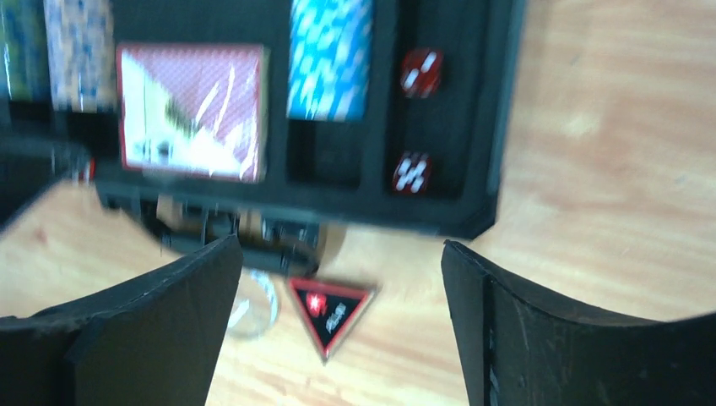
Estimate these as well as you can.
To center the gripper on the small red die at (421, 74), go left or right? right
Is the triangular button beyond where the jaws end up after a 1 cm advance along their pointing direction? (Y/N) Y
Along the approach direction, how far must the gripper still advance to reach the small red die at (421, 74)? Answer in cm. Leave out the unit. 7.6
Is the red-backed card deck at (192, 86) right of the gripper or left of it? left
How far does the triangular button sit to either side of the jaws? Answer in cm. Leave out the unit. Use signs: + is right. -1.0
